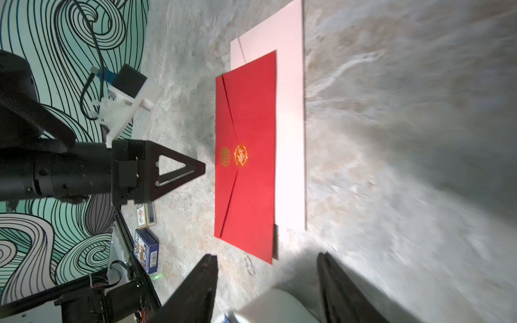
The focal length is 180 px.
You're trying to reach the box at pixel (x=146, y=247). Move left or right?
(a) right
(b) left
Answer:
b
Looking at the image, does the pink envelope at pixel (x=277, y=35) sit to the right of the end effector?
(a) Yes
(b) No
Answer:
a
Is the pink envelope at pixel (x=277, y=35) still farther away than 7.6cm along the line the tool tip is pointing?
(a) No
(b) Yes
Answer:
b
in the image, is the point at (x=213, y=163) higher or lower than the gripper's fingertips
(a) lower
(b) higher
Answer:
b
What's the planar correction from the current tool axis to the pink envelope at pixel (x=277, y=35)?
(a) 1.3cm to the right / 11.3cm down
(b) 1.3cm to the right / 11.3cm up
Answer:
b
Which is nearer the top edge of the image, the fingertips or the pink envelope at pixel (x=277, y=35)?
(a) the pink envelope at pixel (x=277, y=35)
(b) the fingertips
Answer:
a
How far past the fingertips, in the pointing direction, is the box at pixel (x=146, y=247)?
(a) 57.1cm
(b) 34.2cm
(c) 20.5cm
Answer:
c
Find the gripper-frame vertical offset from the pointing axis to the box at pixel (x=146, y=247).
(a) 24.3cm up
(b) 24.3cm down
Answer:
b
